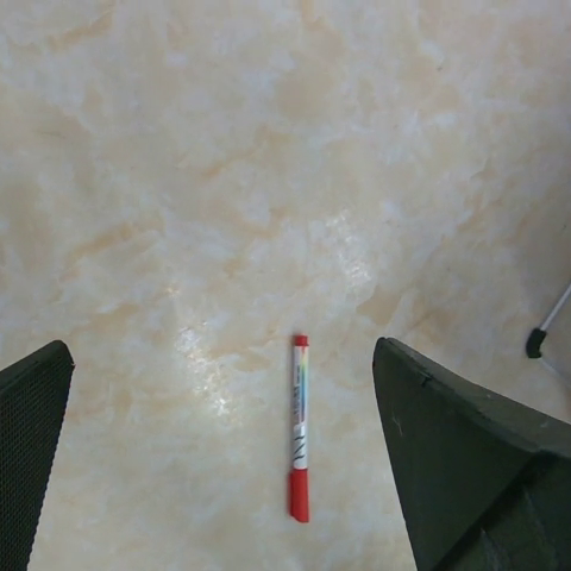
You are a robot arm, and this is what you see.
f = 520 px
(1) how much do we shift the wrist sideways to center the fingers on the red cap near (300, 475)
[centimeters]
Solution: Should be 5.9 centimeters to the right.
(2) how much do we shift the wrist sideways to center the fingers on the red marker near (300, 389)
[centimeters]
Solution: Should be 5.9 centimeters to the right.
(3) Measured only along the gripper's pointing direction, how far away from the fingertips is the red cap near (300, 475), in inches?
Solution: About 2.4 inches, forward only.
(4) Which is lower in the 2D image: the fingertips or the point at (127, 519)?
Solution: In the 2D image, the point at (127, 519) appears lower than the fingertips.
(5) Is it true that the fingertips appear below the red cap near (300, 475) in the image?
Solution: No.
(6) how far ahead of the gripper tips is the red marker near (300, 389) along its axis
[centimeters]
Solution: The red marker near (300, 389): 11.2 centimeters.
